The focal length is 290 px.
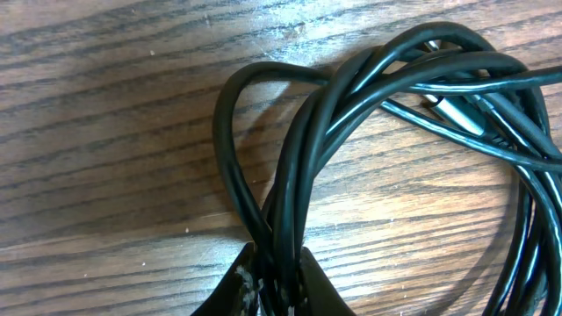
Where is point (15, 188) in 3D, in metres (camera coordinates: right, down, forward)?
(-0.081, 0.009, 0.085)

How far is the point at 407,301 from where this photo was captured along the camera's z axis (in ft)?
0.42

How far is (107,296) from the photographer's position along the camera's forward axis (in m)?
0.10

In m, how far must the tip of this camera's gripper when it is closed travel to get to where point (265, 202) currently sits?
0.02

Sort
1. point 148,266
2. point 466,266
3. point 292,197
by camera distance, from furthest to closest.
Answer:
point 466,266 → point 148,266 → point 292,197

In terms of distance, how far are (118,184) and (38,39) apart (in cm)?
4.5

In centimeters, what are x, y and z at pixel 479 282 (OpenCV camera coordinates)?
(9.4, 5.9, 13.5)

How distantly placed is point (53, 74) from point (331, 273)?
0.12m

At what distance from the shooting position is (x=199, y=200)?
97 millimetres

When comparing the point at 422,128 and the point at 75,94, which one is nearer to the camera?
the point at 75,94

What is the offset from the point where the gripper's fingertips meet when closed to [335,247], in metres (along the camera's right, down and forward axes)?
(0.022, 0.001, 0.018)

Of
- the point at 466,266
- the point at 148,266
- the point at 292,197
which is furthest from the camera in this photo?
the point at 466,266

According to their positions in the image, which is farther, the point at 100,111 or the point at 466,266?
the point at 466,266

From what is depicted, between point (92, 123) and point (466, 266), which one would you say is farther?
point (466, 266)

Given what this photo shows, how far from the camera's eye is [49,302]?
9.7 cm

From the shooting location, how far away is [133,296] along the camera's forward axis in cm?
10.2

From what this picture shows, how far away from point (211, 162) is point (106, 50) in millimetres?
44

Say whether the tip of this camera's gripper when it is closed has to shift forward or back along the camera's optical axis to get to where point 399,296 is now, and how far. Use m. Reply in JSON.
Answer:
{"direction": "forward", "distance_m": 0.032}

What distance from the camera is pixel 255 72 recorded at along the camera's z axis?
88mm

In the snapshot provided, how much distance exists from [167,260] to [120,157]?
1.56 inches

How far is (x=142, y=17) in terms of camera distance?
0.262 ft

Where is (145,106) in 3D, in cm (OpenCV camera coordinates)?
(-4.1, -1.6, 8.6)

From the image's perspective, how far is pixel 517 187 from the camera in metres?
0.12

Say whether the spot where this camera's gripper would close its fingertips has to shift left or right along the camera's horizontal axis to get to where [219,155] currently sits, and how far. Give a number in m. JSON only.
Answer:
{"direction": "left", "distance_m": 0.018}

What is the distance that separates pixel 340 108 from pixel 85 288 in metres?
0.10

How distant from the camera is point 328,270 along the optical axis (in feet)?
0.38

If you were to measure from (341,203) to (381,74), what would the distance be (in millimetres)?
49
